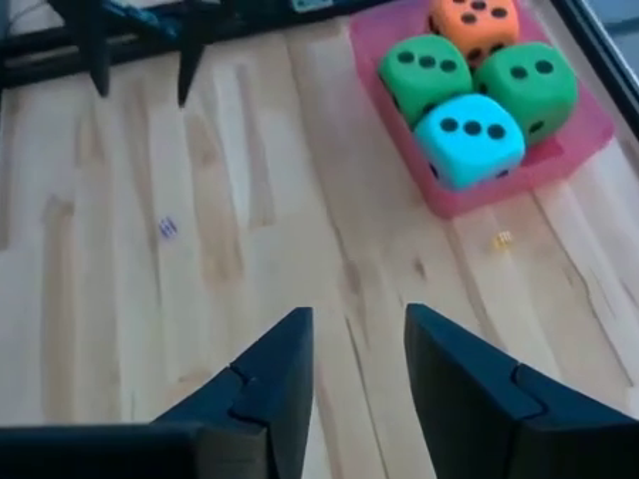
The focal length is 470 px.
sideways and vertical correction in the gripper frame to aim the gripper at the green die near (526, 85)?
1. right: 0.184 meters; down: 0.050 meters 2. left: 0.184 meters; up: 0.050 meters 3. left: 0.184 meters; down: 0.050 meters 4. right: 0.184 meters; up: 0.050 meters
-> 4. right: 0.184 meters; up: 0.050 meters
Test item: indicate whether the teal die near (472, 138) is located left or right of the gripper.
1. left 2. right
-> 2. right
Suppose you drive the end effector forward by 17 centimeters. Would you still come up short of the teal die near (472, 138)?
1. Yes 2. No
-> 1. Yes
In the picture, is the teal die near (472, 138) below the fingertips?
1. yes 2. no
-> 2. no
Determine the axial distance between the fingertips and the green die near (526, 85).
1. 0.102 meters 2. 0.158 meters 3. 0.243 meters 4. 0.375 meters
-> 4. 0.375 meters
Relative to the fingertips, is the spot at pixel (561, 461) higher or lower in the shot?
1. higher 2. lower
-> 2. lower
